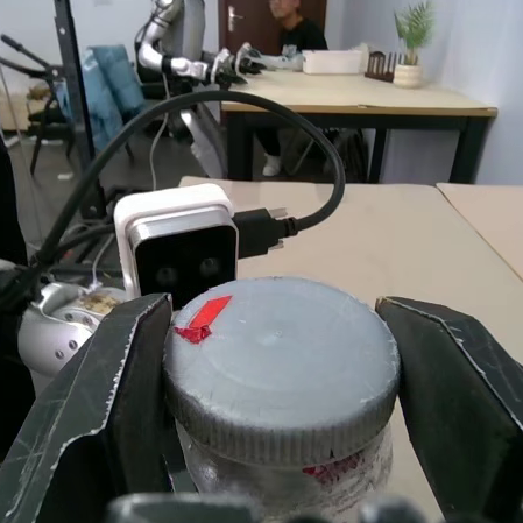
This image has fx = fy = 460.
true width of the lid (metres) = 0.044
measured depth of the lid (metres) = 0.085
